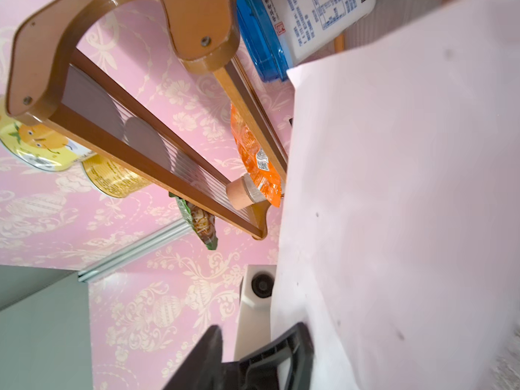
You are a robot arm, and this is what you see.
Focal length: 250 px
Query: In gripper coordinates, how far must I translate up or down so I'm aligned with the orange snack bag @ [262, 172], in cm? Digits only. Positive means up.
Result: -3.9
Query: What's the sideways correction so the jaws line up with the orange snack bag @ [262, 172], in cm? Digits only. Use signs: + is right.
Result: -2.9
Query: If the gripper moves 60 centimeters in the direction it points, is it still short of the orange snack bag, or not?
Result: no
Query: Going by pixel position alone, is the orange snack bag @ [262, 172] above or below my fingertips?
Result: above
